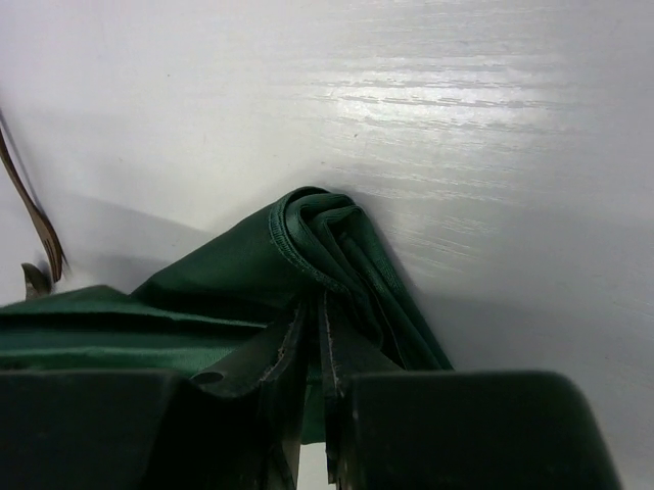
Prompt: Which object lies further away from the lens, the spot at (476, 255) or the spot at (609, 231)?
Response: The spot at (476, 255).

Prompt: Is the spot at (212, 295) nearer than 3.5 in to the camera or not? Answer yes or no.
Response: No.

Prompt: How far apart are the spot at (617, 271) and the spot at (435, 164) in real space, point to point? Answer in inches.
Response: Roughly 2.1 in.

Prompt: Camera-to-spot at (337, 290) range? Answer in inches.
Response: Roughly 5.3 in.

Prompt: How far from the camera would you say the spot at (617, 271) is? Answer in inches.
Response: Roughly 3.8 in.

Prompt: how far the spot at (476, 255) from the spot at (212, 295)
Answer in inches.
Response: Roughly 4.5 in.

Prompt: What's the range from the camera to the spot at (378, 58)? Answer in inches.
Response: Roughly 4.6 in.

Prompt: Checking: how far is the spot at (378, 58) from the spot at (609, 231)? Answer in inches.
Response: Roughly 3.0 in.

